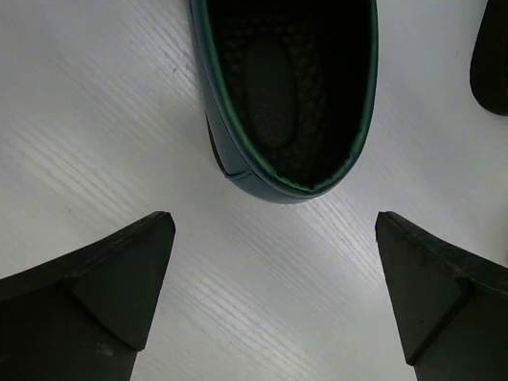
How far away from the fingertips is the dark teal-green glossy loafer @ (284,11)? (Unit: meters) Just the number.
0.133

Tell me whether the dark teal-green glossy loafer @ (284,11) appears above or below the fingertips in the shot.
above

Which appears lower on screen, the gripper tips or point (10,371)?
point (10,371)

